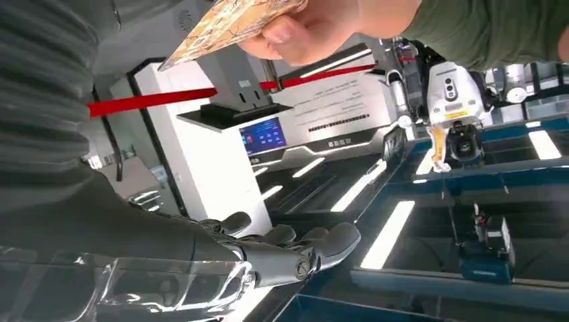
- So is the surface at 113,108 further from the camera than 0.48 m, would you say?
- yes
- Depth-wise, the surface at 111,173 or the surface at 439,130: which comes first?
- the surface at 111,173
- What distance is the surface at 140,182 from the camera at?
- 1.53 m
